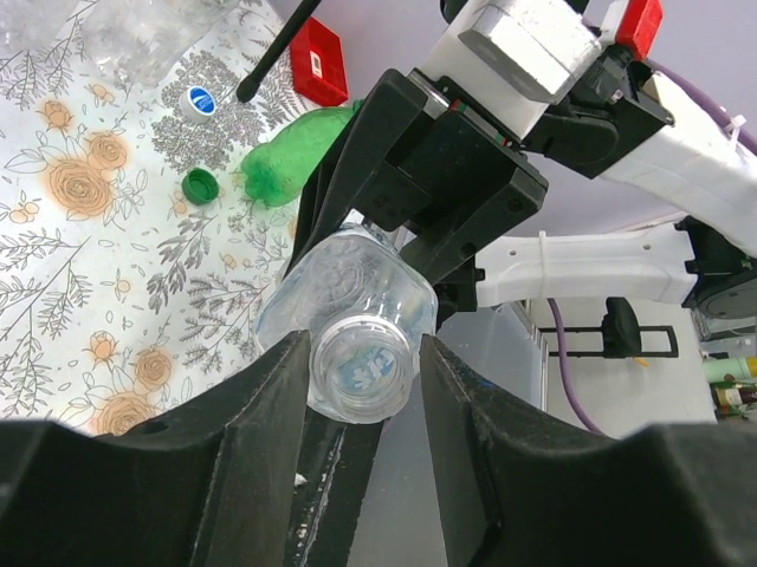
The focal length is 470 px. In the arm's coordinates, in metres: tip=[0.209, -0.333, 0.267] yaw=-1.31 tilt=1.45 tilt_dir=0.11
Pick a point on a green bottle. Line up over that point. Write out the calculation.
Green bottle: at (277, 168)
Spot straight below the gripper: (68, 434)
Error right in the picture: about 0.084 m
Error up in the picture: about 0.241 m
Picture right, in the arm's axes = (cos(yaw), sin(yaw)) = (cos(-1.31), sin(-1.31)) = (0.258, -0.966)
Picture up, in the arm's axes = (-sin(yaw), cos(yaw)) = (0.966, 0.258)
Move = error right * picture right + error up * picture up = 0.084 * (0.258, -0.966) + 0.241 * (0.966, 0.258) = (0.254, -0.019) m
Goal = tip + move = (0.209, -0.333) + (0.254, -0.019) = (0.463, -0.352) m
Distance to move = sqrt(0.254^2 + (-0.019)^2) = 0.255 m
Lined up before the move (within 0.02 m)? 0.255 >= 0.02, so no
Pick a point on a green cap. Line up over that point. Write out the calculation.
Green cap: at (198, 183)
Spot straight below the gripper: (68, 434)
Error right in the picture: about 0.038 m
Error up in the picture: about 0.222 m
Picture right, in the arm's axes = (cos(yaw), sin(yaw)) = (cos(-1.31), sin(-1.31)) = (0.258, -0.966)
Picture up, in the arm's axes = (-sin(yaw), cos(yaw)) = (0.966, 0.258)
Move = error right * picture right + error up * picture up = 0.038 * (0.258, -0.966) + 0.222 * (0.966, 0.258) = (0.224, 0.021) m
Goal = tip + move = (0.209, -0.333) + (0.224, 0.021) = (0.433, -0.312) m
Distance to move = sqrt(0.224^2 + 0.021^2) = 0.225 m
Lined up before the move (within 0.02 m)? 0.225 >= 0.02, so no
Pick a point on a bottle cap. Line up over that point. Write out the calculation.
Bottle cap: at (195, 103)
Spot straight below the gripper: (68, 434)
Error right in the picture: about 0.012 m
Error up in the picture: about 0.291 m
Picture right, in the arm's axes = (cos(yaw), sin(yaw)) = (cos(-1.31), sin(-1.31)) = (0.258, -0.966)
Picture up, in the arm's axes = (-sin(yaw), cos(yaw)) = (0.966, 0.258)
Move = error right * picture right + error up * picture up = 0.012 * (0.258, -0.966) + 0.291 * (0.966, 0.258) = (0.284, 0.063) m
Goal = tip + move = (0.209, -0.333) + (0.284, 0.063) = (0.493, -0.270) m
Distance to move = sqrt(0.284^2 + 0.063^2) = 0.291 m
Lined up before the move (within 0.02 m)? 0.291 >= 0.02, so no
